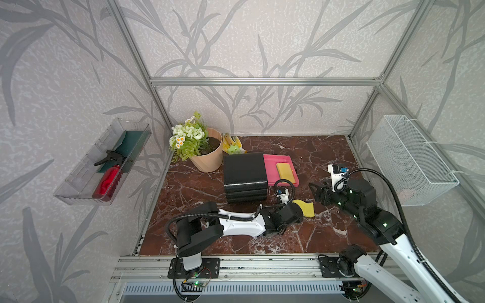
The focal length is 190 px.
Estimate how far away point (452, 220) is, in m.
0.642
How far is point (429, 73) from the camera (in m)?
0.725
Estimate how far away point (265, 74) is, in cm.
95.3
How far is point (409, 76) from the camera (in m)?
0.819
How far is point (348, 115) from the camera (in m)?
1.154
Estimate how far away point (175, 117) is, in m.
1.158
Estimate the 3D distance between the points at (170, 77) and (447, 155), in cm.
121.3
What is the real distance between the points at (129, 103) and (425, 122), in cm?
125.9
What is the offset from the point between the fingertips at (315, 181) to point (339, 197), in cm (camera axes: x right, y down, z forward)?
4.1, 3.0, -12.1
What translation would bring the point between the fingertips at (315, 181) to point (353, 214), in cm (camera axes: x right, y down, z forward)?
5.9, 6.9, -16.6
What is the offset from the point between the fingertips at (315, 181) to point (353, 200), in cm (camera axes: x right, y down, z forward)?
4.8, 2.4, -18.7
